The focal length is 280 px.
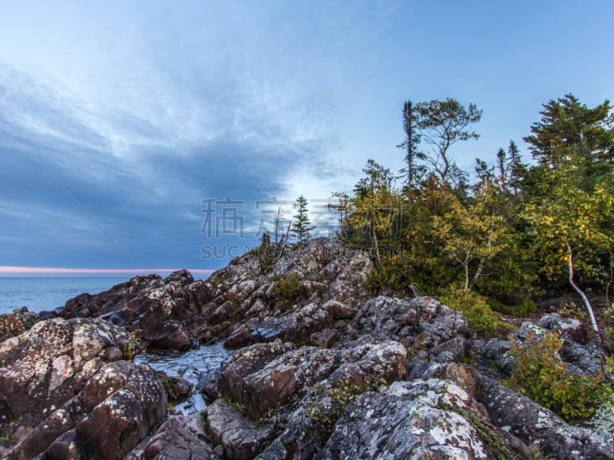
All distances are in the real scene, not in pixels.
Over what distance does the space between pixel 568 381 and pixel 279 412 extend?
23.7 ft

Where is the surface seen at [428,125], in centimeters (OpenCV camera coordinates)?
(1388, -1190, 3280)

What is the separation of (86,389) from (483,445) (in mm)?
10308

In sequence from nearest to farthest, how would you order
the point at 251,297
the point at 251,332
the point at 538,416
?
the point at 538,416 < the point at 251,332 < the point at 251,297

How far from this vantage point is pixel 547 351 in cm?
697

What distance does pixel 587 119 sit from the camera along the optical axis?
36.8m

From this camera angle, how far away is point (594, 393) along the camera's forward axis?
251 inches

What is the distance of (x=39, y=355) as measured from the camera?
9.20m

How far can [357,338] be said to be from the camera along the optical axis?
15058mm

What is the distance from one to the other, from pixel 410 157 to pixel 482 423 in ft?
136

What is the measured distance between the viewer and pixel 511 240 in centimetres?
2055

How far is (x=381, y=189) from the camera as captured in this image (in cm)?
2831

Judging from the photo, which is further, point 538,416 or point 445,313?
point 445,313

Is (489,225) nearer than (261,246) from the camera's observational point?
Yes

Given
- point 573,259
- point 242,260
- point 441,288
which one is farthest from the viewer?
point 242,260

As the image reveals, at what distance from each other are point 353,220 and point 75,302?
3715 centimetres

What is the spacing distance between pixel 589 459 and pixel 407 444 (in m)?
3.77

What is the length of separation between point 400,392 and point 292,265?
28486 millimetres

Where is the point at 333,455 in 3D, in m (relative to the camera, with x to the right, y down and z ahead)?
(0.45, 3.85, 4.85)

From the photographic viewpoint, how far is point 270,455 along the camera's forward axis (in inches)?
248

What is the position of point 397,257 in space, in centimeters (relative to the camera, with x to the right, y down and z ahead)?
(838, 261, 2657)

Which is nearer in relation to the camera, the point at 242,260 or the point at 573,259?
the point at 573,259

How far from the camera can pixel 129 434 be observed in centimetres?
752
